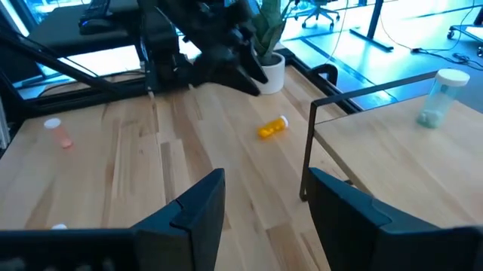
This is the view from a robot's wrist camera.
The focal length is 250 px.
**When packing items in order from the camera's right side to its left side, would the gripper be packed after the white cap @ 451,77?**
yes

**In standard image pixel coordinates, would the check x(the orange bottle @ 277,125) < x(the white cap @ 451,77) pass?**
yes

**A gripper starting at the camera moves straight at a fixed speed. Which of the orange bottle @ 277,125 or the white cap @ 451,77 takes less time to reach?**
the white cap

**To get the orange bottle @ 277,125 sharp after focusing on the white cap @ 451,77, would the focus have to move farther out?**
yes

